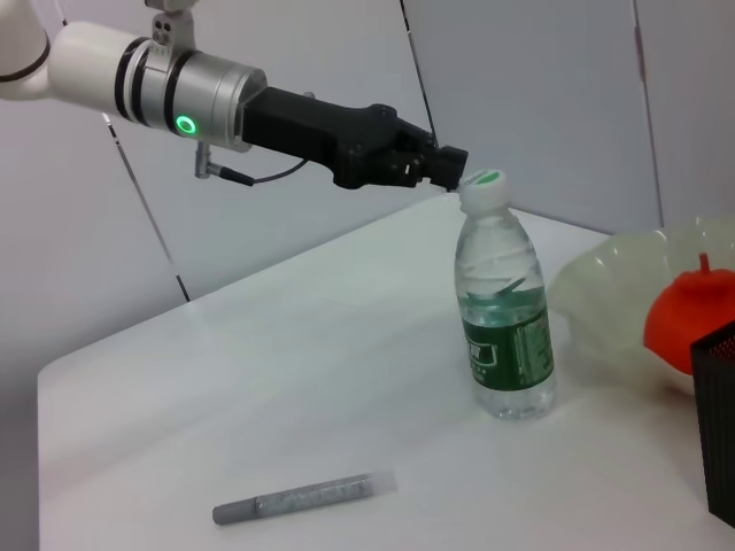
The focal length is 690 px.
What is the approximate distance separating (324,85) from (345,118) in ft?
1.549

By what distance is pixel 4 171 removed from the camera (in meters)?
0.788

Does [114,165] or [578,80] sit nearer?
[578,80]

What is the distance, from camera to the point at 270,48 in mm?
864

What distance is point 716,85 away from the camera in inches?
21.48

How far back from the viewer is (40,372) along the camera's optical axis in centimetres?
82.5

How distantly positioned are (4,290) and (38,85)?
1.451ft

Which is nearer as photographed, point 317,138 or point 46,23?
point 317,138

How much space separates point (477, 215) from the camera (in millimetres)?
459

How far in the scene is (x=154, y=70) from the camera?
1.471ft

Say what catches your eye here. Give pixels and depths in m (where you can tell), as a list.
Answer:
- clear bottle (507, 310)
- grey glue stick (304, 495): 0.478 m

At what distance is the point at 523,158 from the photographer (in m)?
0.816

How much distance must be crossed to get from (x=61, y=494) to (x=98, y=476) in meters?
0.031

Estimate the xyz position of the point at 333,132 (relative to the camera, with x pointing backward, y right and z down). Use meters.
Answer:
(-0.448, -0.027, -0.093)

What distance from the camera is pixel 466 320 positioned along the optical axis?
1.604ft

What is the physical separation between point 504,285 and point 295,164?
51.6 cm

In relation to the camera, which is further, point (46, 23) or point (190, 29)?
point (46, 23)

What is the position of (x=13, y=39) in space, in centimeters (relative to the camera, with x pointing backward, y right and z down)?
(-43.5, -22.4, -14.7)
